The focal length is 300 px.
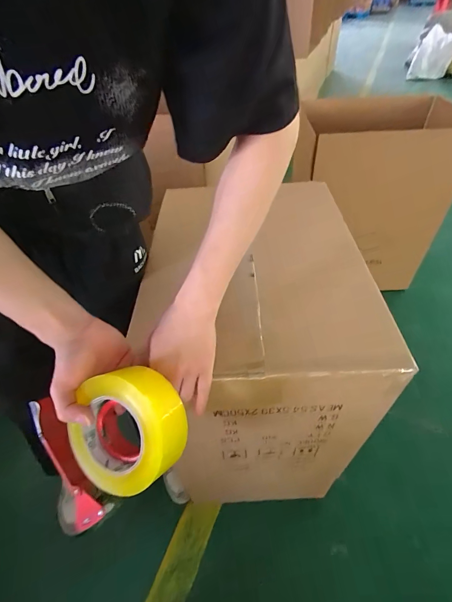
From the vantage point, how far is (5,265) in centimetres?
34.2

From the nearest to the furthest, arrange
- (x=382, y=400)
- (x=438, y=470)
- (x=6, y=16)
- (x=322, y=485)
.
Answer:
(x=6, y=16) < (x=382, y=400) < (x=322, y=485) < (x=438, y=470)

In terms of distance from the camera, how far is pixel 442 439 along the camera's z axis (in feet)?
3.646

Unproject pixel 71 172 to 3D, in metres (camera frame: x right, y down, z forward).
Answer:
(-0.154, -0.127, 0.319)

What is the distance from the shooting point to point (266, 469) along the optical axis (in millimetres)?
671

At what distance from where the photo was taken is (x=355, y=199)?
1.436 meters

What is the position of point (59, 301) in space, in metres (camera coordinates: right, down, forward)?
(-0.193, 0.003, 0.362)

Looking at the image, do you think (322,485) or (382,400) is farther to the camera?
(322,485)

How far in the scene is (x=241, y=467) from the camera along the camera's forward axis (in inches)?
25.68

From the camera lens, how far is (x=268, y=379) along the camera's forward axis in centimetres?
40.0

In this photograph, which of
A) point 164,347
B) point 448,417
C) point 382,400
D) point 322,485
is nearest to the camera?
point 164,347

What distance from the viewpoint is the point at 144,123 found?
309 millimetres

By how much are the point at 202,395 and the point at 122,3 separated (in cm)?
37.3

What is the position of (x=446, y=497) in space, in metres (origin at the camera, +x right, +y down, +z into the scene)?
(0.750, 0.668, 0.960)

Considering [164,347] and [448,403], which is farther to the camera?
[448,403]

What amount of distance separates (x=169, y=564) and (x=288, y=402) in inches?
27.56

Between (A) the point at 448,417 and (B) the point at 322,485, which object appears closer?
(B) the point at 322,485

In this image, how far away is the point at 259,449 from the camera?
58.2 centimetres

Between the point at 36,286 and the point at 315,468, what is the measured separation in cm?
66.5

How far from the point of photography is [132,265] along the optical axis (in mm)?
542

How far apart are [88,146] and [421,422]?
1450mm

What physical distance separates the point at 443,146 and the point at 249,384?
127.3 centimetres

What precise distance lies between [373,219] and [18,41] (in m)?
1.444
